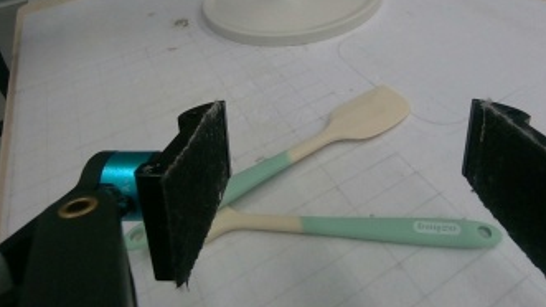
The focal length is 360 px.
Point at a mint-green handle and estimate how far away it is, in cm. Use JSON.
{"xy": [454, 233], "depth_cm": 18.7}
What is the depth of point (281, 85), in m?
0.30
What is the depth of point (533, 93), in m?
0.27
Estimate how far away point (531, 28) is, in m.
0.34
